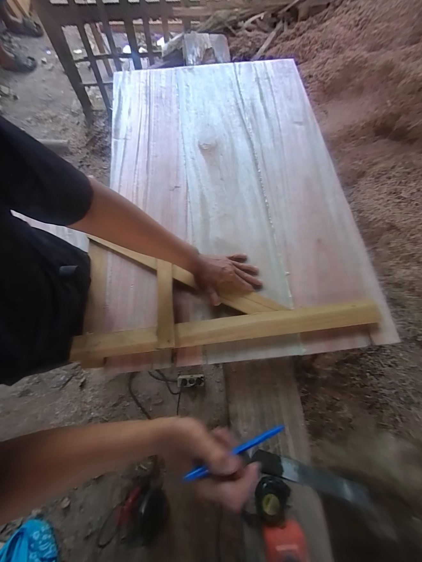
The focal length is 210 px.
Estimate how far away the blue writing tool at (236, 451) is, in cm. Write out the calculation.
Edge pixels: (185, 480), (283, 427)
True size across the view ≈ 15.5 cm
Size in the image = √((283 - 185)² + (480 - 427)²) = 111 px
Distance from the camera = focal length · true size / size in the image = 210 · 15.5 / 111 = 29.3 cm
